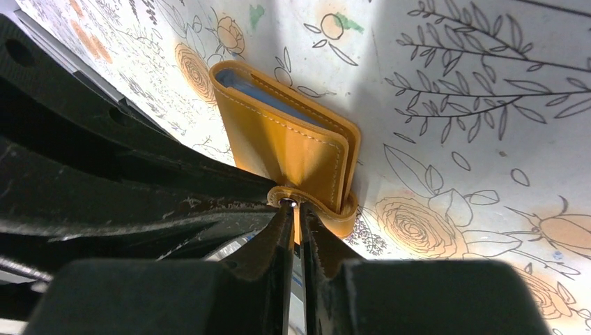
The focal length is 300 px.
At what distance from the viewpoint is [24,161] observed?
0.073 metres

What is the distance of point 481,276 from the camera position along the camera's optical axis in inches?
1.31

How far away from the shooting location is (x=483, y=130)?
0.081 meters

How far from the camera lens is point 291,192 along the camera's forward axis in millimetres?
144

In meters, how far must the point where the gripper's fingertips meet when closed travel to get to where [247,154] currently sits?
0.039

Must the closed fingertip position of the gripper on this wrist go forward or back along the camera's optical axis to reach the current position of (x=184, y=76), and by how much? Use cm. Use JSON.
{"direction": "forward", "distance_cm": 4.3}

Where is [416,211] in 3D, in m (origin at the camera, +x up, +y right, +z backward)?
(-0.016, 0.047, -0.120)

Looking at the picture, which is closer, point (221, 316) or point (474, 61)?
point (221, 316)

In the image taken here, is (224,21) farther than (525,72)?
Yes

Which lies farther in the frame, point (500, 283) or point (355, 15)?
point (355, 15)

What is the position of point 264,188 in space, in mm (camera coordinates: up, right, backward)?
(-8, -17, -148)

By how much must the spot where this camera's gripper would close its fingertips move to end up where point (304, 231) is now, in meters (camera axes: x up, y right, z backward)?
(-0.004, 0.003, 0.037)

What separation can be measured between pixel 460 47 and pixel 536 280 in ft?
0.274

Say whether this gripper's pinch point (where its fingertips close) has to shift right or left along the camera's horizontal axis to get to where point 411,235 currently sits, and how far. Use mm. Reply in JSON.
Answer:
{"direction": "right", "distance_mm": 51}

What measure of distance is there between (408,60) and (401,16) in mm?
12

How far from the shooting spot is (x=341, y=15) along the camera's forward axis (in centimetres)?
8.8

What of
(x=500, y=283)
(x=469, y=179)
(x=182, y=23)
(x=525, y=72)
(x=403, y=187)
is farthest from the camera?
(x=182, y=23)

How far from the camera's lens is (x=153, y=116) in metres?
0.307

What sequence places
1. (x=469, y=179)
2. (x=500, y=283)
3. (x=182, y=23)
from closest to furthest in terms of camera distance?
1. (x=500, y=283)
2. (x=469, y=179)
3. (x=182, y=23)

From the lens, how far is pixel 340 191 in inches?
5.09

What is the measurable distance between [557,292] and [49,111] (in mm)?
166

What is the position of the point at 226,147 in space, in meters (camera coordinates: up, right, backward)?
(0.017, -0.053, -0.222)

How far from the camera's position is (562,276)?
93mm

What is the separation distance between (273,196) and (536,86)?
4.31 inches

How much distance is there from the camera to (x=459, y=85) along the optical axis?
78 millimetres

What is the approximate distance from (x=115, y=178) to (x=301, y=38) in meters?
0.084
